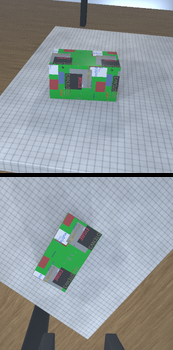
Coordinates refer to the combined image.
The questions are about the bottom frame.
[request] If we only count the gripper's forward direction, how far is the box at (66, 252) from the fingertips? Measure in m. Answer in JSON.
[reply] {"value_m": 0.267}
